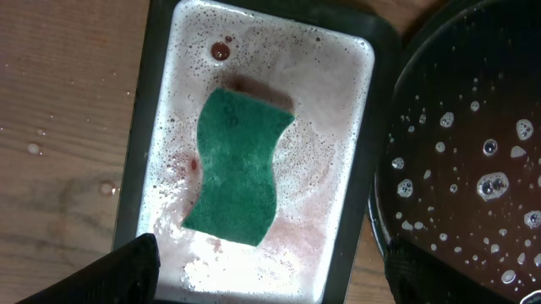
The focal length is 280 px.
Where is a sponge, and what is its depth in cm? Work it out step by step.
Pixel: (243, 125)
Edges: (222, 238), (250, 97)
Apparent size = sqrt((250 - 222)**2 + (238 - 97)**2) = 144 px
Real size ~ 11.4 cm
Distance = focal length * real size / apparent size = 280 * 11.4 / 144 = 22.2 cm
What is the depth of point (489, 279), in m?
0.280
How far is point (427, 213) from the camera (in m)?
0.264
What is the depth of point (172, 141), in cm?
22.8
